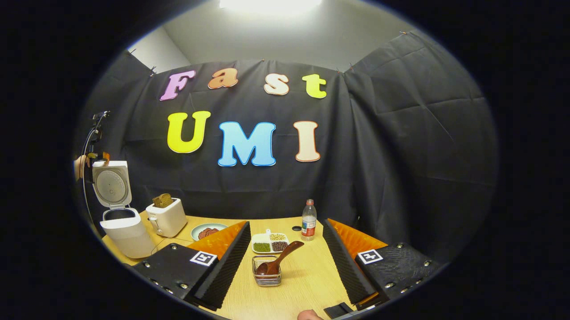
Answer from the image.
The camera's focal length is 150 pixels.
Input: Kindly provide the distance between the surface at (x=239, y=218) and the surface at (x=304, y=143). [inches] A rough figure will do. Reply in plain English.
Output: The surface at (x=304, y=143) lies at a distance from the surface at (x=239, y=218) of about 27 inches.
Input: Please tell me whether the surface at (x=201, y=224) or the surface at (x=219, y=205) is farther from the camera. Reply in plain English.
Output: Of the surface at (x=201, y=224) and the surface at (x=219, y=205), the more remote from the camera is the surface at (x=219, y=205).
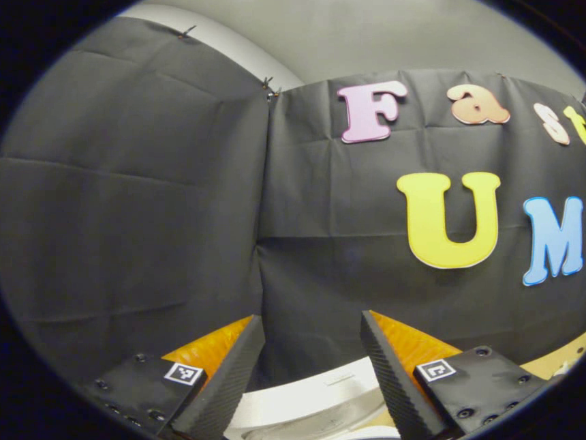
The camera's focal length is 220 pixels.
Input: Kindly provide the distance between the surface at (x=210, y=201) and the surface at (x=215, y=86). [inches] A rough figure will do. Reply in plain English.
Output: The surface at (x=215, y=86) lies at a distance from the surface at (x=210, y=201) of about 22 inches.
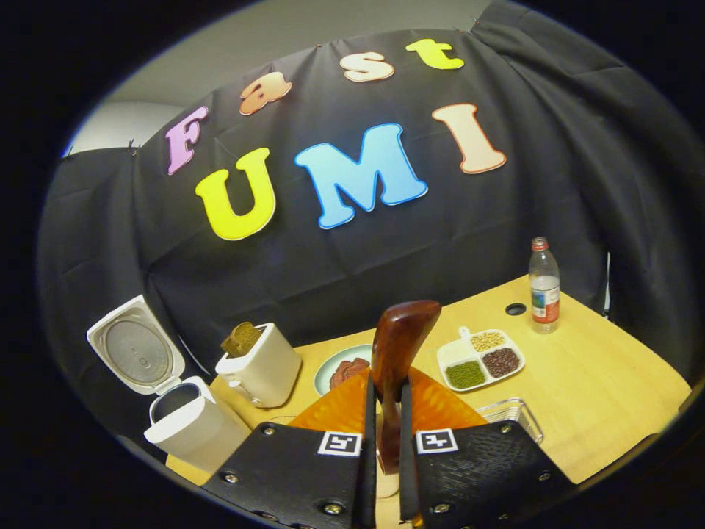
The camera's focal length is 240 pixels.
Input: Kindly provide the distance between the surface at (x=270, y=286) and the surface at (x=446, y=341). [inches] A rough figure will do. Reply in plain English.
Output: The surface at (x=446, y=341) lies at a distance from the surface at (x=270, y=286) of about 23 inches.
